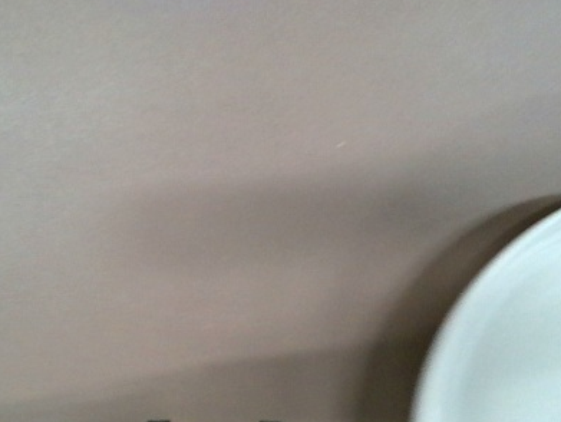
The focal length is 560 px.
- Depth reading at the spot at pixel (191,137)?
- Roughly 21.1 cm.
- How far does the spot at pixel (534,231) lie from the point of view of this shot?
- Depth: 20.5 cm.
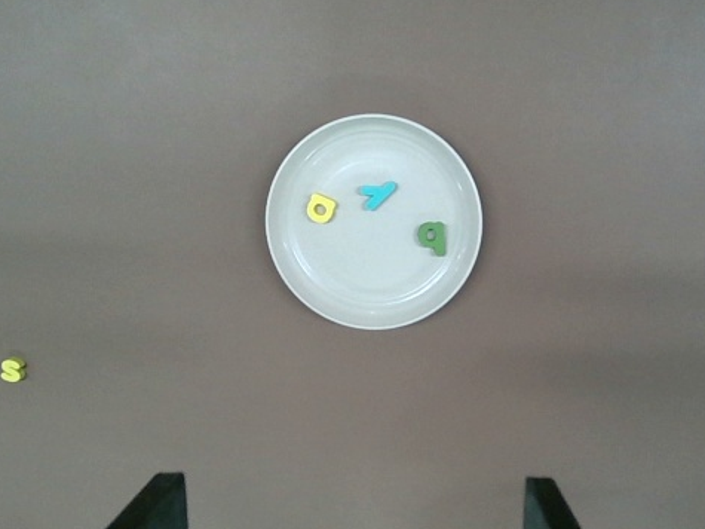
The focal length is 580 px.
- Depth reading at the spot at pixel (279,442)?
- Roughly 61.5 cm.
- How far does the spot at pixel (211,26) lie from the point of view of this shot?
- Depth: 52.8 cm.
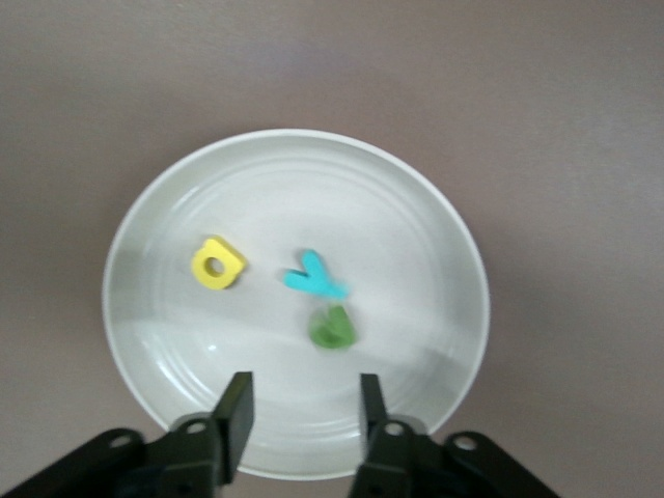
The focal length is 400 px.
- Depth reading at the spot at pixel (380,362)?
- Roughly 23.6 cm.
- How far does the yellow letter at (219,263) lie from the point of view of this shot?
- Depth: 22.0 cm.
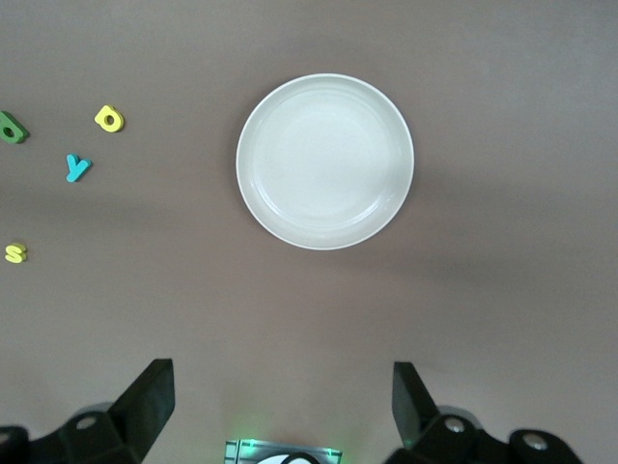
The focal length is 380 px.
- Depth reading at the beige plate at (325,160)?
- Roughly 43.4 cm.
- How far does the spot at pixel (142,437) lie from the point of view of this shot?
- Depth: 12.3 cm.
